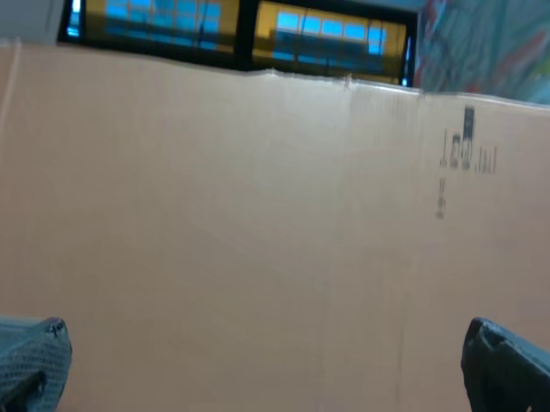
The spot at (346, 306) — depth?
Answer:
About 67.3 centimetres
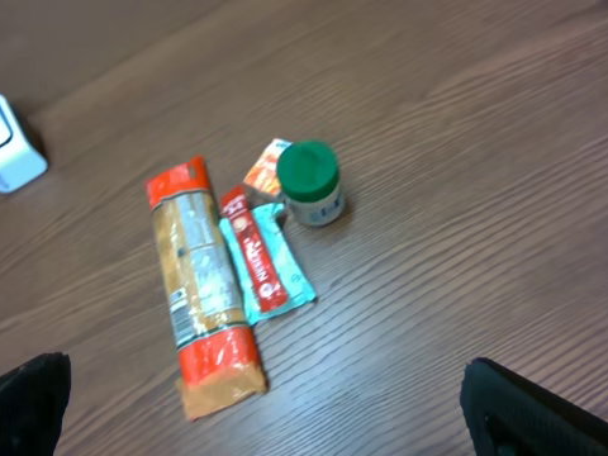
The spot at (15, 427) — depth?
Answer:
About 7.3 centimetres
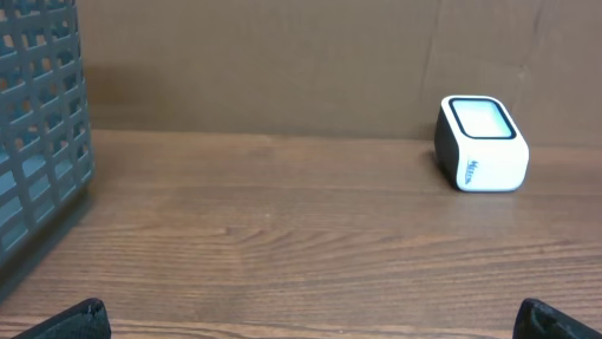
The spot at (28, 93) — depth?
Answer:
About 29.7 centimetres
